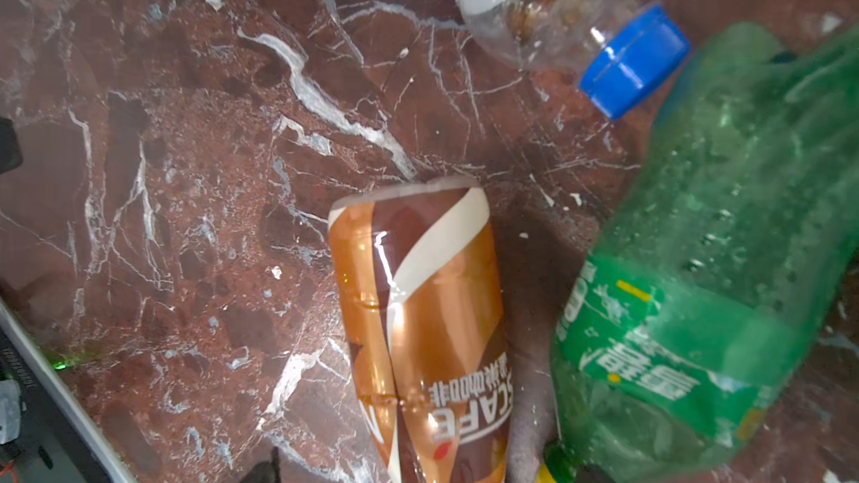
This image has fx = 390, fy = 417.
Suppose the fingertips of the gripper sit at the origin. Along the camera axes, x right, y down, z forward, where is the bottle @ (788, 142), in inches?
[3.5, -3.0, 0.0]
